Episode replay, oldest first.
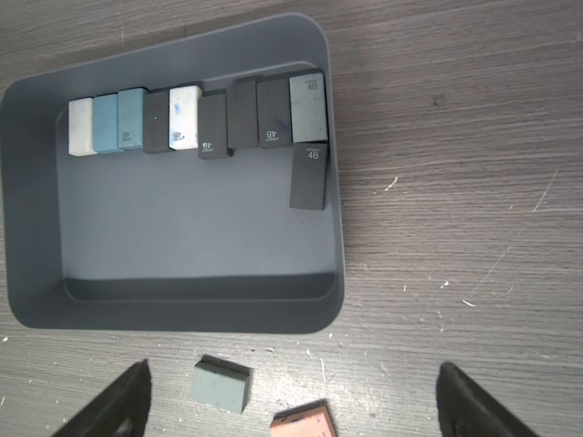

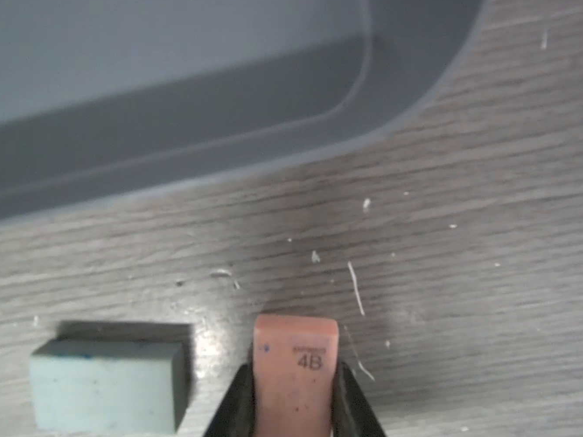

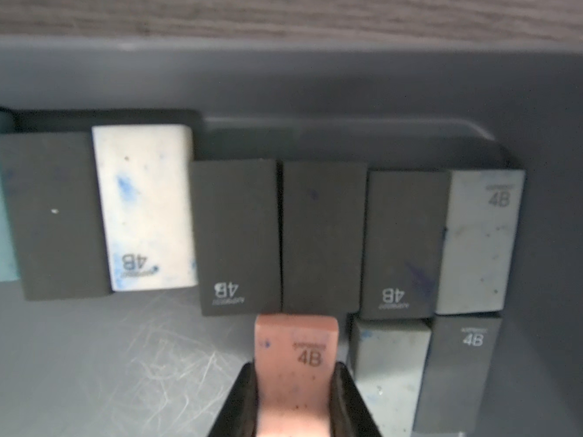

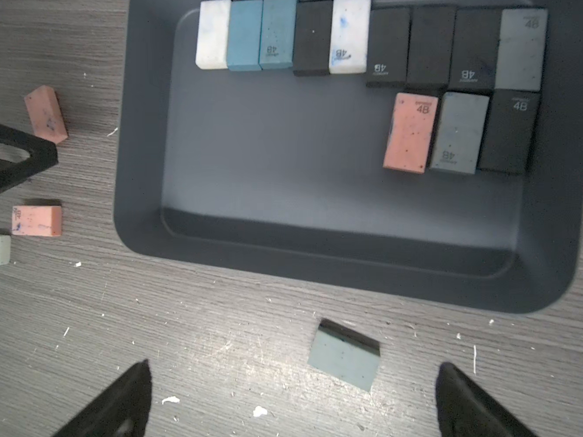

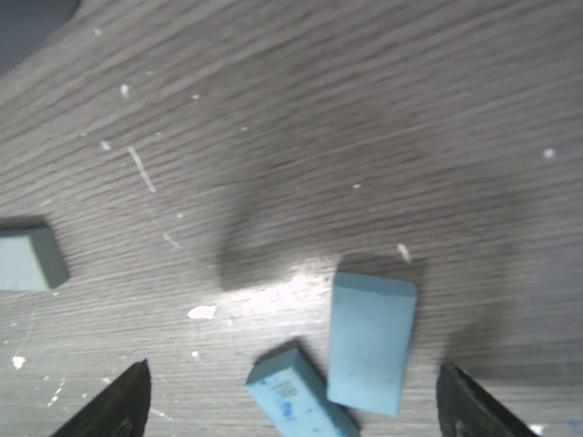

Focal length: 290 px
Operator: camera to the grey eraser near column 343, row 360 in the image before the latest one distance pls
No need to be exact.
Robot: 20 cm
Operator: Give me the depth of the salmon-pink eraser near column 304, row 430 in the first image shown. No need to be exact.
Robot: 22 cm
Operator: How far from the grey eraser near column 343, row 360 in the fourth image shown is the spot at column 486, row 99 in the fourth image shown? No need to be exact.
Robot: 18 cm
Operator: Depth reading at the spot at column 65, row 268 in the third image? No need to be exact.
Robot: 9 cm
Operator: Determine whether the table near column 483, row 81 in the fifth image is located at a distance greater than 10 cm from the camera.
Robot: No
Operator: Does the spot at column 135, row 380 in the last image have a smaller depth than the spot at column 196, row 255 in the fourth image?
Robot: Yes
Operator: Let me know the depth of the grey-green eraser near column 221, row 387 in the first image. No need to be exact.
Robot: 23 cm
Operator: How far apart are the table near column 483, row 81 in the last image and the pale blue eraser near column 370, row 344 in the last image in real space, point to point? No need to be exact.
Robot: 8 cm
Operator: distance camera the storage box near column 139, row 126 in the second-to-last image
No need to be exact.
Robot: 21 cm
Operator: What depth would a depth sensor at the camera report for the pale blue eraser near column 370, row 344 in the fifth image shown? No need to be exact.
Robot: 9 cm
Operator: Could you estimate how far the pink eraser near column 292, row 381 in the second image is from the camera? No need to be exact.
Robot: 8 cm
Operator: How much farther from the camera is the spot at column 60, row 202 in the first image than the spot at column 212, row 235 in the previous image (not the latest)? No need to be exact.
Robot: 5 cm
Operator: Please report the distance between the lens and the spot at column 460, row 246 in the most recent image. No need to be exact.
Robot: 8 cm
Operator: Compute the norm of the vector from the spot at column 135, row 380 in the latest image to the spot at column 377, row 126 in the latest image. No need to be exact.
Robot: 10 cm
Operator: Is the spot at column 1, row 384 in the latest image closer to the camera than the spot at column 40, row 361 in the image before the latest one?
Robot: Yes
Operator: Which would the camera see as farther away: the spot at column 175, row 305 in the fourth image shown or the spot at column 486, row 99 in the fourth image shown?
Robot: The spot at column 175, row 305 in the fourth image shown
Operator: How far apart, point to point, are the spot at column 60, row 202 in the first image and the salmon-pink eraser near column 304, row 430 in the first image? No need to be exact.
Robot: 28 cm
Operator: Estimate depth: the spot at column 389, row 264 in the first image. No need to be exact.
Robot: 21 cm
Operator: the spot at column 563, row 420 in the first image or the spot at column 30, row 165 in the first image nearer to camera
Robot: The spot at column 563, row 420 in the first image
